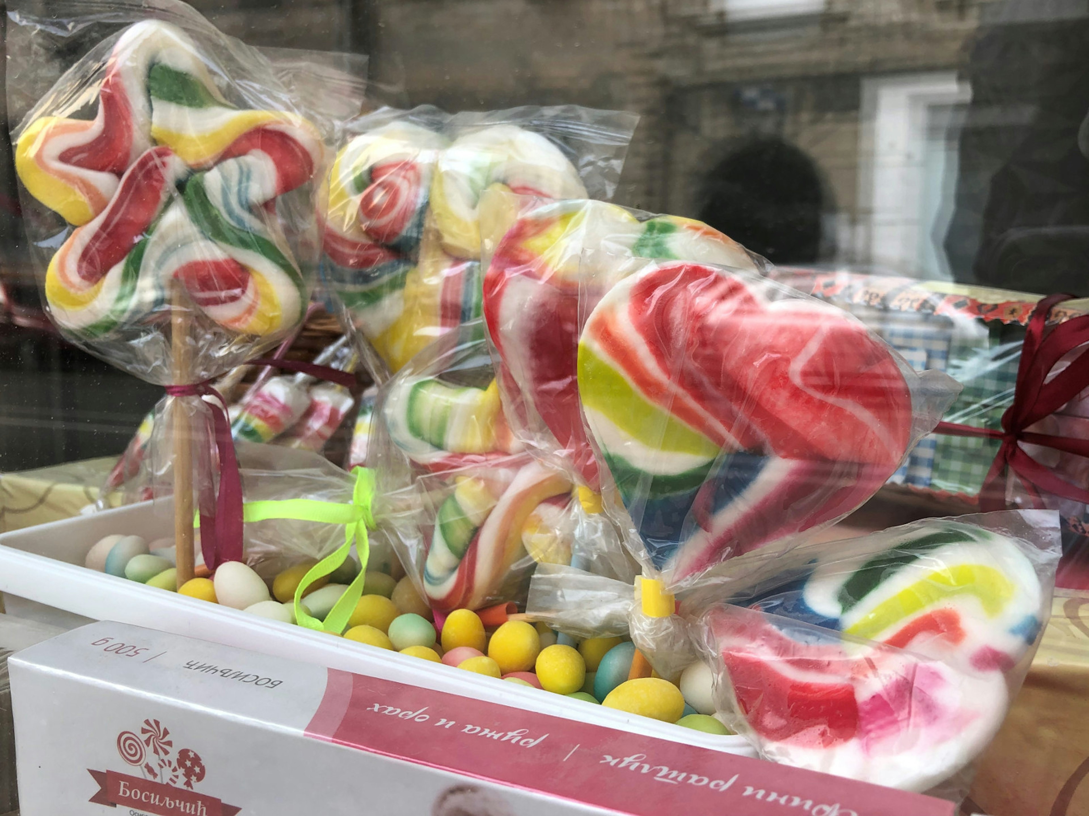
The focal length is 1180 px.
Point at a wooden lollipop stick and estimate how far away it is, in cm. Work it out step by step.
Pixel: (181, 440)
Endpoints: (177, 283), (185, 581)
Apparent size = sqrt((185 - 177)**2 + (581 - 283)**2) = 298 px
Physical size ~ 10.0 cm
Depth = focal length * physical size / apparent size = 1180 * 10.0 / 298 = 39.6 cm
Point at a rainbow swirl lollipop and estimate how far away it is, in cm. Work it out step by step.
Pixel: (170, 195)
Endpoints: (109, 58), (238, 332)
Apparent size = sqrt((238 - 109)**2 + (332 - 58)**2) = 303 px
Physical size ~ 9.5 cm
Depth = focal length * physical size / apparent size = 1180 * 9.5 / 303 = 37.0 cm
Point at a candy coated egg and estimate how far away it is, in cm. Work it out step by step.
Pixel: (647, 699)
Endpoints: (609, 694), (683, 703)
Apparent size = sqrt((683 - 609)**2 + (703 - 694)**2) = 75 px
Physical size ~ 2.0 cm
Depth = focal length * physical size / apparent size = 1180 * 2.0 / 75 = 31.5 cm
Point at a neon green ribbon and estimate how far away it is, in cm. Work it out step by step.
Pixel: (333, 559)
Endpoints: (335, 633), (353, 470)
Apparent size = sqrt((353 - 335)**2 + (633 - 470)**2) = 164 px
Physical size ~ 5.4 cm
Depth = focal length * physical size / apparent size = 1180 * 5.4 / 164 = 38.9 cm
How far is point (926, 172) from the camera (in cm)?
40.7
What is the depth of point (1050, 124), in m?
0.408
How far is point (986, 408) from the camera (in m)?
0.382
